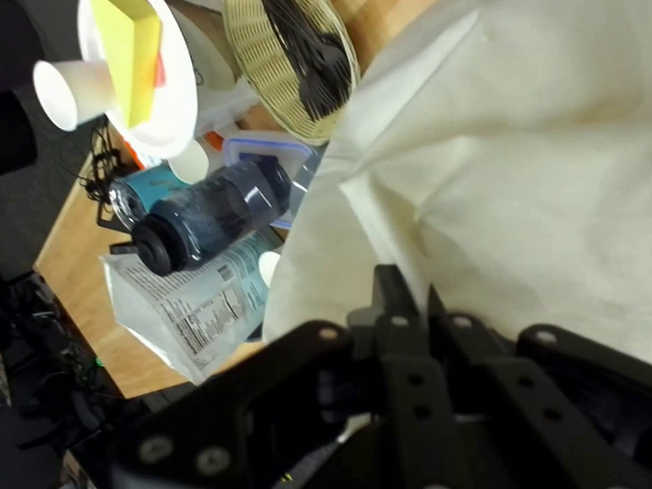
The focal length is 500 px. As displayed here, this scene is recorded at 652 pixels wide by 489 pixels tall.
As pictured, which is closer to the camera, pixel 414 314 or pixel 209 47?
pixel 414 314

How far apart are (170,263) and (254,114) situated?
0.996 ft

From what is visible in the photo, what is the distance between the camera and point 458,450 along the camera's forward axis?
75 millimetres

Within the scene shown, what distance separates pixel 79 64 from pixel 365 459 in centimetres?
64.5

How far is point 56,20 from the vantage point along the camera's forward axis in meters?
3.38

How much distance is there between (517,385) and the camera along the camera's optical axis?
0.10 metres

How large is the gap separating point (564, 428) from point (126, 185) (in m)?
0.76

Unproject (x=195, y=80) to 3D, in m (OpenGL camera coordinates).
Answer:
(-0.157, 0.198, -0.597)

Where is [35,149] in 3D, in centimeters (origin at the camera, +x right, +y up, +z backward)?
(-260.8, 85.1, -441.6)

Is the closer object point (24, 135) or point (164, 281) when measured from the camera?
point (164, 281)

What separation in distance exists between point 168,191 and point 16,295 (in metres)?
6.55

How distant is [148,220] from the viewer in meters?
0.57

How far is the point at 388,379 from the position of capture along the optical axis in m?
0.10

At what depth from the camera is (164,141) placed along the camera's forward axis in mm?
626

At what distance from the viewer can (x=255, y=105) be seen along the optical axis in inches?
28.64

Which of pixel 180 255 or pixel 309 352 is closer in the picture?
pixel 309 352

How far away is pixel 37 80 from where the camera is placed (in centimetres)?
59.2

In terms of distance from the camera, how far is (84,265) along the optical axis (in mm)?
1589

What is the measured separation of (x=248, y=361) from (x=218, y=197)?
0.53 m

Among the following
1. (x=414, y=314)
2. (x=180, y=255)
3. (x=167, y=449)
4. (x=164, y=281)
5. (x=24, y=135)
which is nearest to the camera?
(x=167, y=449)

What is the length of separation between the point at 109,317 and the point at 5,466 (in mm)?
5297

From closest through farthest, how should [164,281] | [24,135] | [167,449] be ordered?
[167,449] → [164,281] → [24,135]

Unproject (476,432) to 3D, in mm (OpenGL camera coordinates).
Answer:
(27, -34, -92)
